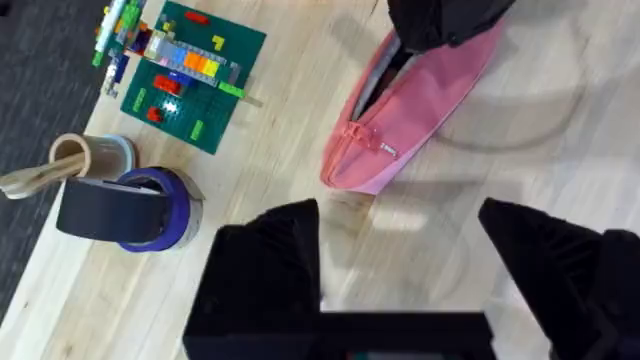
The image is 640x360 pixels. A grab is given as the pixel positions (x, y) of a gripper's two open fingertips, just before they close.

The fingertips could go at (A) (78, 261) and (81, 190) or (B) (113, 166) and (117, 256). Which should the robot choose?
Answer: B

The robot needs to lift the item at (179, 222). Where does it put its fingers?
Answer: [[107, 255], [111, 166]]

